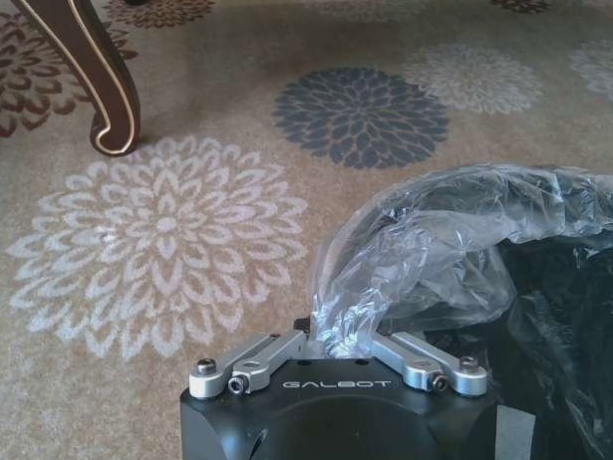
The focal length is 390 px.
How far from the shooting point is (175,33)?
1.05m

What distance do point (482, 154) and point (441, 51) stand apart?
1.400 ft

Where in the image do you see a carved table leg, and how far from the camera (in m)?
(98, 81), 0.620 m

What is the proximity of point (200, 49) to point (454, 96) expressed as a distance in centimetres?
63.6

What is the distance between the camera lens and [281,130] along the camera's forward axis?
0.80m

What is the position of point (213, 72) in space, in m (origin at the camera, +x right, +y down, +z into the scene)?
(-0.220, -0.375, 0.933)

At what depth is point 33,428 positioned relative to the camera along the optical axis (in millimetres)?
432

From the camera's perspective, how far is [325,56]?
100.7 centimetres

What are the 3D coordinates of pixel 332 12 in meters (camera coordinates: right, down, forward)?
(0.078, -0.654, 1.180)

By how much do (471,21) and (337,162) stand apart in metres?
0.80

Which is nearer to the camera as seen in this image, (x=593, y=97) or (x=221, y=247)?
(x=221, y=247)

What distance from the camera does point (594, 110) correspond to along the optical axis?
901mm

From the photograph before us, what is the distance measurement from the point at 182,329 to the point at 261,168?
0.33 m

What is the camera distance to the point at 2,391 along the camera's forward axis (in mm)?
455

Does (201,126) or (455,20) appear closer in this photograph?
(201,126)

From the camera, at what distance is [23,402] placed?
448 mm

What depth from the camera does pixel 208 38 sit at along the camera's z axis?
41.03 inches
